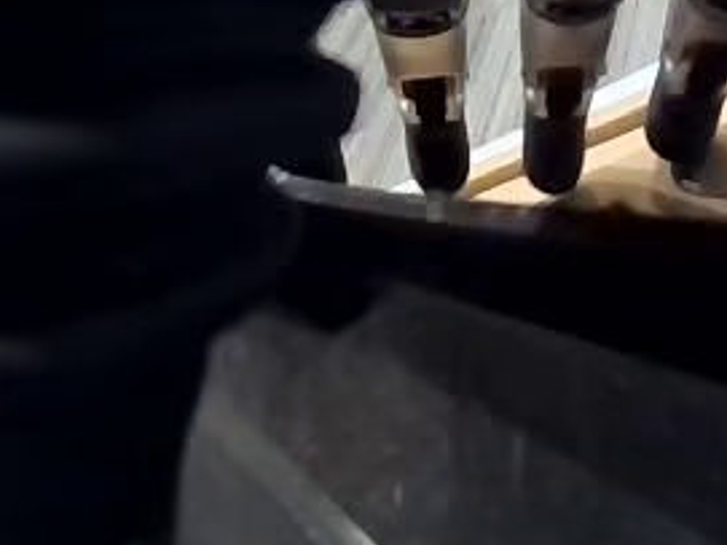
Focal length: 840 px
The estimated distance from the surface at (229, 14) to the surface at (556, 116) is 109 mm.
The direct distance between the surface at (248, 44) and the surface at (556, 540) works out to 115 mm.
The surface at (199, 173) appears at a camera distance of 66 mm.
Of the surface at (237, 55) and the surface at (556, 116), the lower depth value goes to the surface at (237, 55).
